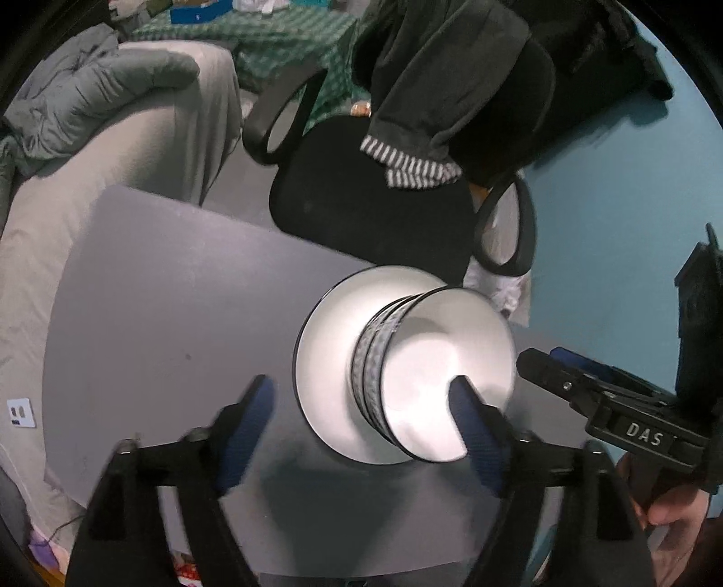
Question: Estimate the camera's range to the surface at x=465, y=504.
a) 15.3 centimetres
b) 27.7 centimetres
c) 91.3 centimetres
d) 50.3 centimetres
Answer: b)

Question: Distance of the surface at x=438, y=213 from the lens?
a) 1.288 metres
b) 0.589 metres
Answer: b)

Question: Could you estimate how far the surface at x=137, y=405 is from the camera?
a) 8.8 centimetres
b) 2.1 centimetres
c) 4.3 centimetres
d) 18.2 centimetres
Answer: d)

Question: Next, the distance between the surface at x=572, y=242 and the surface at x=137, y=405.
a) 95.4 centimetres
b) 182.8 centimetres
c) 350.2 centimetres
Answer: a)

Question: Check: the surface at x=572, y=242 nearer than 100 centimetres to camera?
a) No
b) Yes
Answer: b)

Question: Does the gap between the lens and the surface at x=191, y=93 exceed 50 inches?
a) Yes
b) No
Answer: b)

